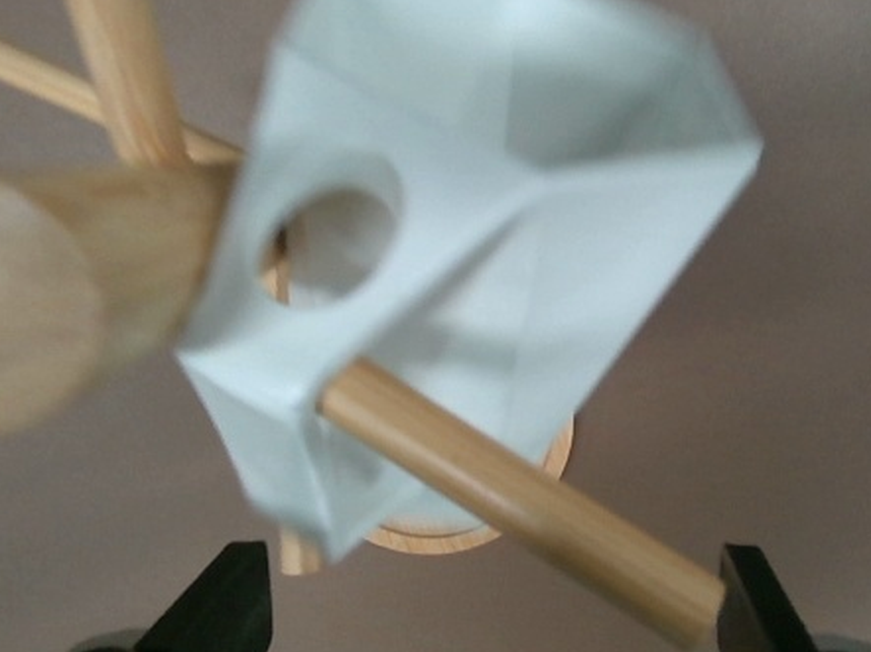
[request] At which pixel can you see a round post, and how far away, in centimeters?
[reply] (x=24, y=296), 6.8 cm
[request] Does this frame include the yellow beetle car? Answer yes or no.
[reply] No
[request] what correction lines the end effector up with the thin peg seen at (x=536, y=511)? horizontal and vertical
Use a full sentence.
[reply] To center the thin peg seen at (x=536, y=511) on the tool axis, the gripper moves 1.0 cm to the right and 4.3 cm up.
